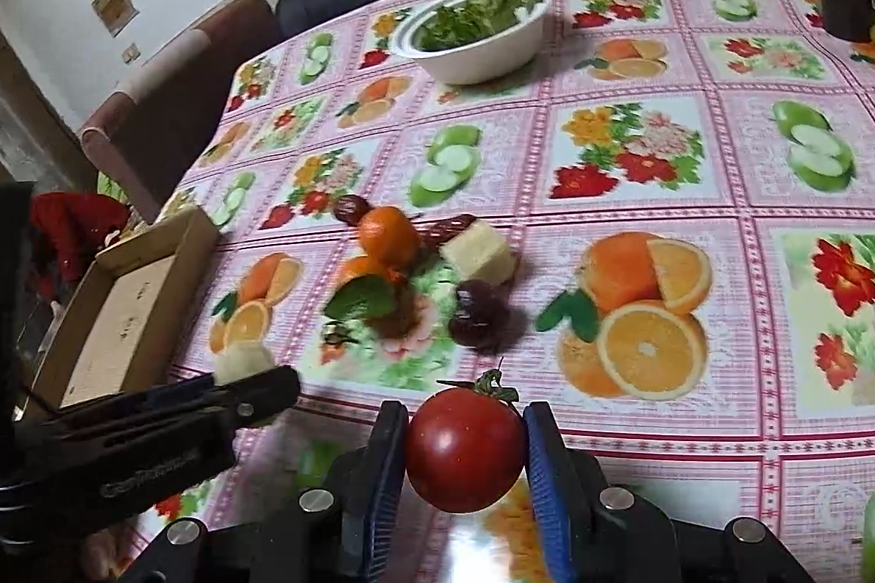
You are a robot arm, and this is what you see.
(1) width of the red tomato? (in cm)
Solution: 3.0cm
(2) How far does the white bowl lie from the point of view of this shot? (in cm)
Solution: 32.7cm
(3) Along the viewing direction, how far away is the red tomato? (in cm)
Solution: 10.4cm
